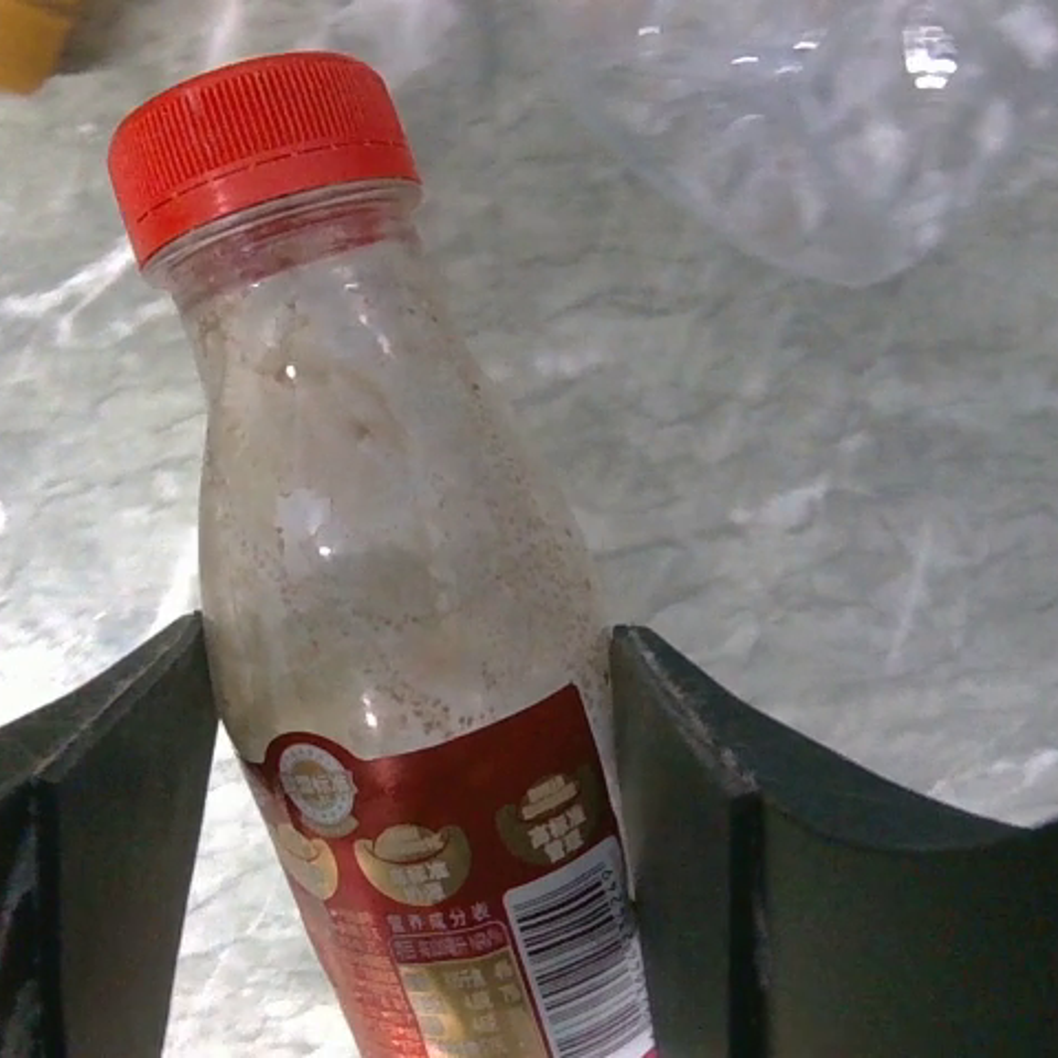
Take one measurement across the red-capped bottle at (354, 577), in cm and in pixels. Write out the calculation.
True span ≈ 5.2 cm
Edges: (203, 608), (575, 533)
Span in pixels = √((575 − 203)² + (608 − 533)²) = 379 px
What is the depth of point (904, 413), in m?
0.165
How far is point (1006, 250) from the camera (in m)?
0.160
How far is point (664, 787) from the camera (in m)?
0.112
